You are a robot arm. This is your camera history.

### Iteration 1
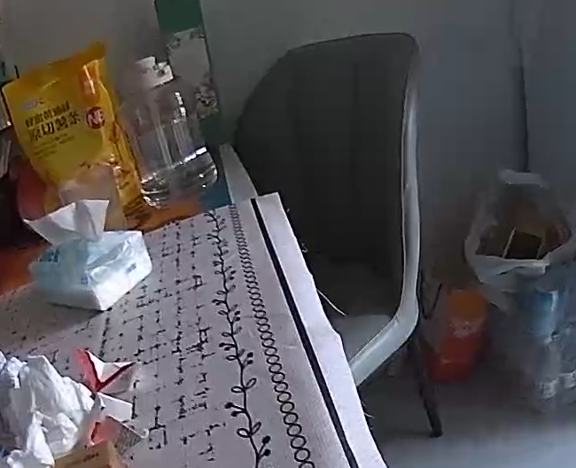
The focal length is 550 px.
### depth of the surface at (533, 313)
roughly 110.4 cm


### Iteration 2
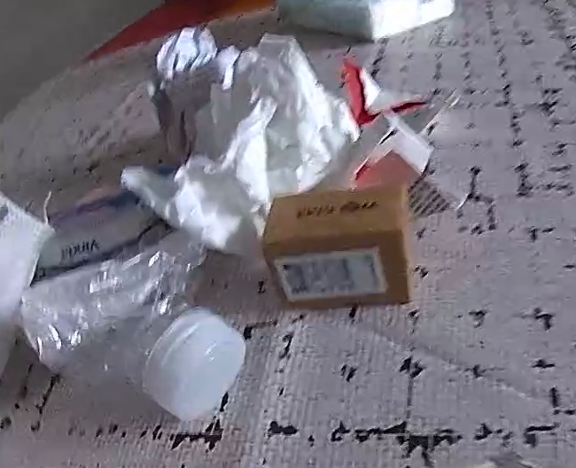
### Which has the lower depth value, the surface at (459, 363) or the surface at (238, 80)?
the surface at (459, 363)

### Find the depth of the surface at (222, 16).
roughly 63.9 cm

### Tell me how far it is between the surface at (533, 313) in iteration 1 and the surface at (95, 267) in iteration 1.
roughly 92.9 cm

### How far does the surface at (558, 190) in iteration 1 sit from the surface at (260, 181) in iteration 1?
roughly 72.6 cm

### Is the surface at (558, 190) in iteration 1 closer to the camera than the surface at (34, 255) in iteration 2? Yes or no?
no

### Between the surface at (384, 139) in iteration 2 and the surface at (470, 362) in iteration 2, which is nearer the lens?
the surface at (470, 362) in iteration 2

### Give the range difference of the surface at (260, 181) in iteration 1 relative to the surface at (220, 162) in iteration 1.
roughly 18.2 cm

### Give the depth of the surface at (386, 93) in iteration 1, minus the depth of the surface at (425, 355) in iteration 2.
75.0 cm

